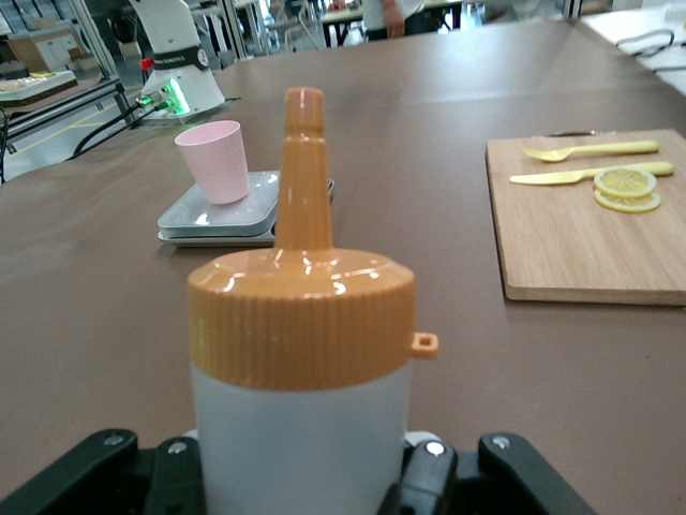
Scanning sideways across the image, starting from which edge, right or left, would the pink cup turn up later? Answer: right
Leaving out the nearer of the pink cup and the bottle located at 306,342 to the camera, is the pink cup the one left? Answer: yes
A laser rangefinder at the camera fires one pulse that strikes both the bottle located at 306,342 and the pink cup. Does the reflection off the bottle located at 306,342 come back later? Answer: no
